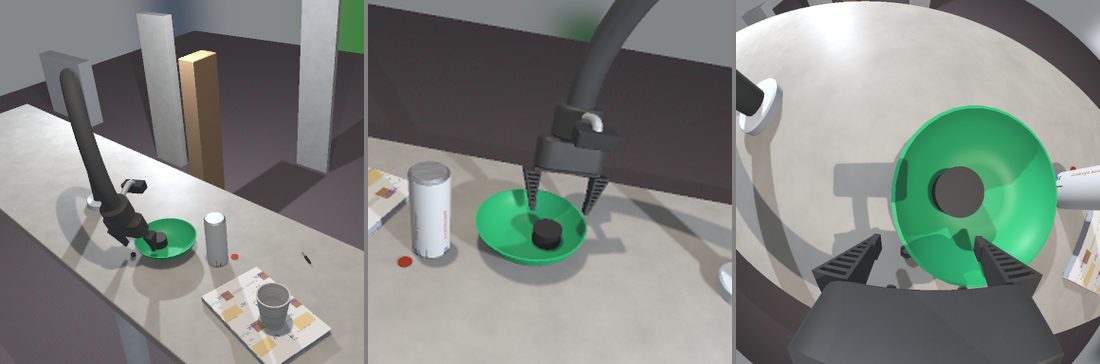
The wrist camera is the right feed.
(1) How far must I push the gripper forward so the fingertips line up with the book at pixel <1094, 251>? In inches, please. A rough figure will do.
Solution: Around 1 inch to go.
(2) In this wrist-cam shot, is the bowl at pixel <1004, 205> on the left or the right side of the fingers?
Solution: Right!
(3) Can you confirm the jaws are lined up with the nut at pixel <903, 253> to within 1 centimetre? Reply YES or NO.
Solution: NO
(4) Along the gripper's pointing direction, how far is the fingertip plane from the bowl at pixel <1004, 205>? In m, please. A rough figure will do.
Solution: Around 0.04 metres to go.
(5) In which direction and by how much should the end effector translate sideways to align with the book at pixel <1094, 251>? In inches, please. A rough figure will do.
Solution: 12 inches to the right or so.
